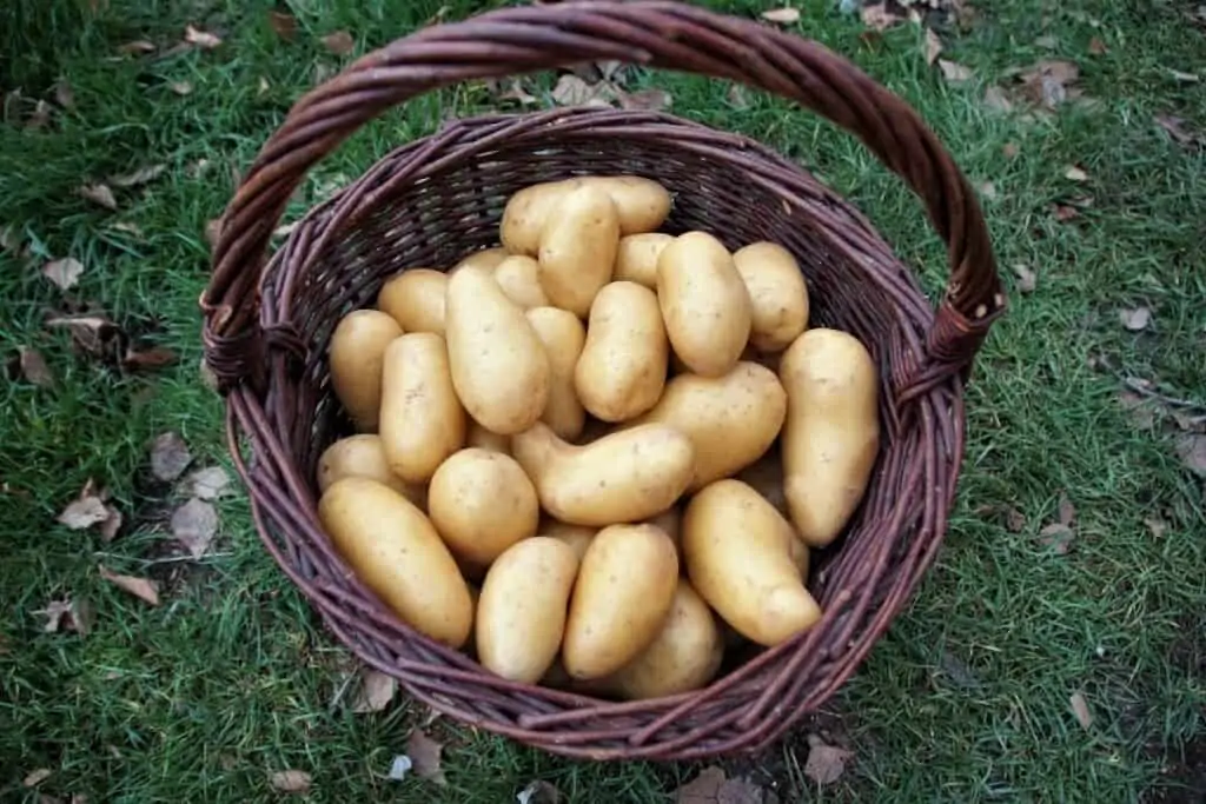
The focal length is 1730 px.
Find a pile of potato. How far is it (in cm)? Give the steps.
Pixel: (598, 446)
Edges: (318, 465), (878, 427)
Apparent span = √((878 − 318)² + (465 − 427)²) = 561 px
Real span ≈ 25.8 cm
Depth = focal length × real span ÷ apparent span = 1730 × 25.8 ÷ 561 = 79.6 cm
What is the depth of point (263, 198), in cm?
67.2
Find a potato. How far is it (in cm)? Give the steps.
Pixel: (827, 431)
Edges: (822, 546), (833, 330)
Apparent span = √((833 − 822)² + (546 − 330)²) = 216 px
Real span ≈ 10.2 cm
Depth = focal length × real span ÷ apparent span = 1730 × 10.2 ÷ 216 = 81.7 cm
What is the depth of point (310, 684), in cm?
90.7
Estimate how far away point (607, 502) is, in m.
0.774
